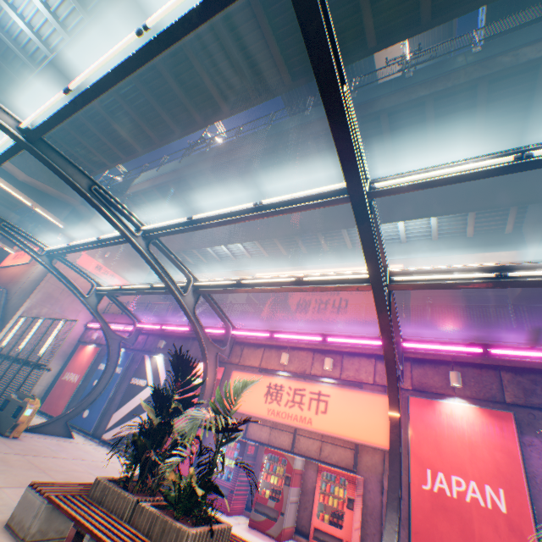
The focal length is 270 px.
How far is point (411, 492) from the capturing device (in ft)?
24.8

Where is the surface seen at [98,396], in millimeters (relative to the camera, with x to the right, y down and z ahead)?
(-8943, 6526, 14062)

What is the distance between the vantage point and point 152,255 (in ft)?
30.3

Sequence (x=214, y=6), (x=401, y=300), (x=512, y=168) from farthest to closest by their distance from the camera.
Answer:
(x=401, y=300) → (x=512, y=168) → (x=214, y=6)

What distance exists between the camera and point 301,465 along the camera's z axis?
8.91 metres

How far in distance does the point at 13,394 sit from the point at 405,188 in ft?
52.4

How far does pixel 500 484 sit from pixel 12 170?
28.9 meters

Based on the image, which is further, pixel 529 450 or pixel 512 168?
pixel 529 450

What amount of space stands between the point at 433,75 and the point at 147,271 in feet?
80.6

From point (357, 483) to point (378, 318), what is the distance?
4.88 m

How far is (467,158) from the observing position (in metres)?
12.6

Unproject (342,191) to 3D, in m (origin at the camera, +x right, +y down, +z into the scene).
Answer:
(1.54, -1.70, 5.83)

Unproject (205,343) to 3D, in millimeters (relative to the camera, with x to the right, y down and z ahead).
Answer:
(-2704, 2983, 11164)

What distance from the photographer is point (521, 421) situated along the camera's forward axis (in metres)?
7.50

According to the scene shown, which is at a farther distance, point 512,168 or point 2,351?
point 2,351

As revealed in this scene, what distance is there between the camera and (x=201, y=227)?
25.3 feet

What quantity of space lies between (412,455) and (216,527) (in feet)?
20.8

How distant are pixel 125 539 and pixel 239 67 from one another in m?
14.9

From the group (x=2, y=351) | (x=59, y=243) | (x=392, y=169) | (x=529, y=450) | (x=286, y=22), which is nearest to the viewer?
(x=529, y=450)

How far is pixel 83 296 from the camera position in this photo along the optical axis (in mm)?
13781

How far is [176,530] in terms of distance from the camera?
3967 millimetres

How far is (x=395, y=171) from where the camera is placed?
46.7 feet

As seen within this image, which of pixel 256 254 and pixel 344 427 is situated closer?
pixel 344 427
